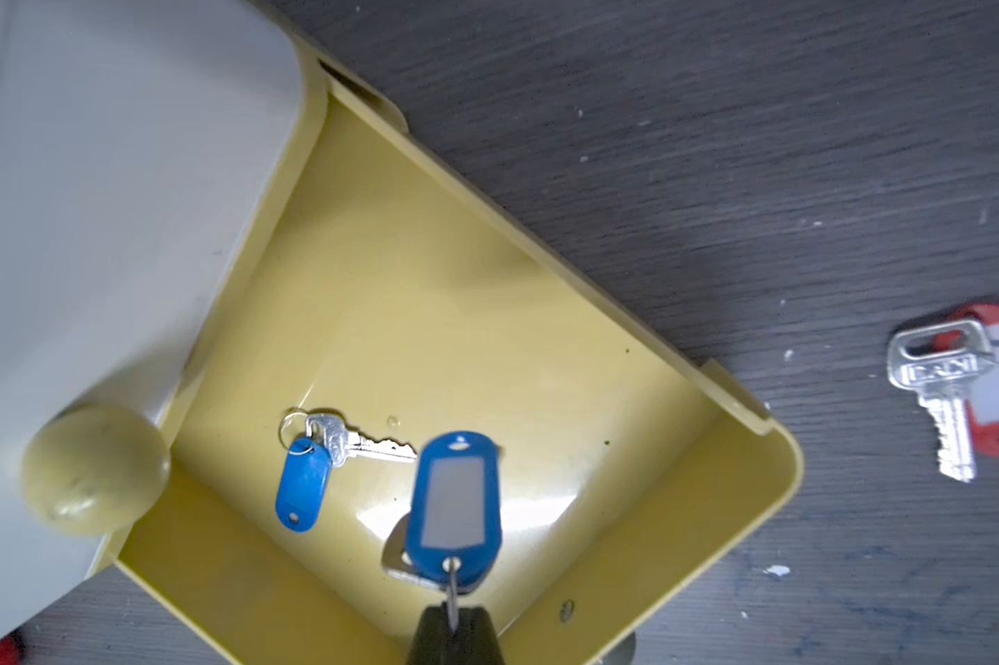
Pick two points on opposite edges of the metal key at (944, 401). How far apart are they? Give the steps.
Actual size ≈ 5.1 cm
Endpoints: (936, 324), (952, 478)
Apparent size = √((952 - 936)² + (478 - 324)²) = 155 px
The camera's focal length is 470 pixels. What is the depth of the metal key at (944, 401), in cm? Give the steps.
Depth = focal length × actual size / apparent size = 470 × 5.1 / 155 = 15.5 cm
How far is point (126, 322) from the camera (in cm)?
10.4
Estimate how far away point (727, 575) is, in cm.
18.8
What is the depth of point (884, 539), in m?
0.170
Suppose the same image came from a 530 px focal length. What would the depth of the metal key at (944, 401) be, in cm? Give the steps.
Depth = focal length × actual size / apparent size = 530 × 5.1 / 155 = 17.4 cm
